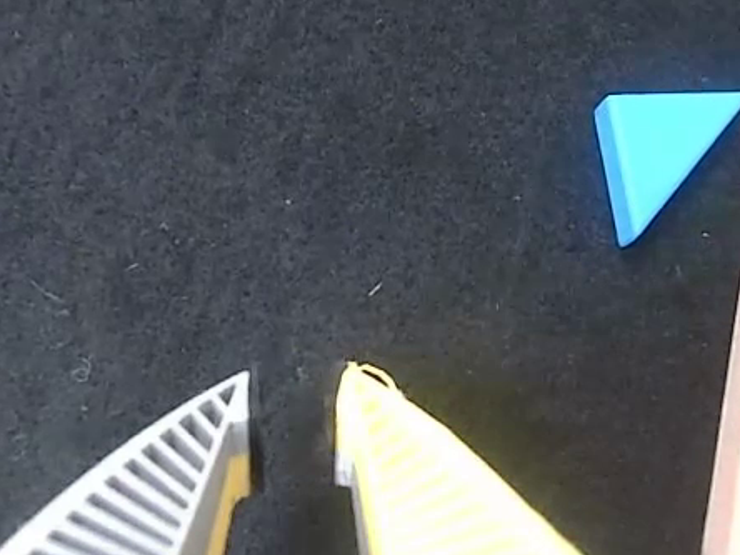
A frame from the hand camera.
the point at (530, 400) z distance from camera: 16.0 centimetres
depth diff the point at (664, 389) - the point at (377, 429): 4.3 centimetres
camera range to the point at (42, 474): 14.5 centimetres
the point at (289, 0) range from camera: 18.2 centimetres
